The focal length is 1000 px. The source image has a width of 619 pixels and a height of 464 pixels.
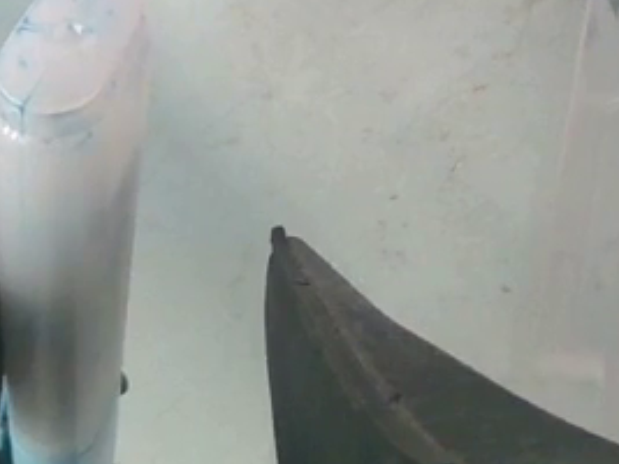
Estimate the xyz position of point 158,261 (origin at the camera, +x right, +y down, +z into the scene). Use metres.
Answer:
(-0.069, 0.013, 0.451)

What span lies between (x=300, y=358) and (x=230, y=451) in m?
0.295

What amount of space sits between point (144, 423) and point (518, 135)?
196 mm

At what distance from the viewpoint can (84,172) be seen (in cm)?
10.3

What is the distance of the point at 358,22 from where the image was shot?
481 mm

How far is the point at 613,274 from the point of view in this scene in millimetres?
400

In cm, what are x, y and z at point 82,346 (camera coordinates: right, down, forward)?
(-3.0, 1.5, 12.9)

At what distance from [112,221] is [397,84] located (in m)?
0.359

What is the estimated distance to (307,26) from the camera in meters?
0.487

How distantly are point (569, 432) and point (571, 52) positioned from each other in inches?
15.03

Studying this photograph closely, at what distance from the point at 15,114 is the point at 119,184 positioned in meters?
0.015

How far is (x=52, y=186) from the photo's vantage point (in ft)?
0.339

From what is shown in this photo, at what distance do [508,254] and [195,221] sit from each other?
13.6 cm

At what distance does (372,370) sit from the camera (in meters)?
0.097

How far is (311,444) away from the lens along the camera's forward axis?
4.51 inches

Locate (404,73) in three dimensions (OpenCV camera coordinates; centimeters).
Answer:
(4.1, -7.3, 46.1)

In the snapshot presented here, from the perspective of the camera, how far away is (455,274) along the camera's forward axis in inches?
16.32

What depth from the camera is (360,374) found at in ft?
0.315
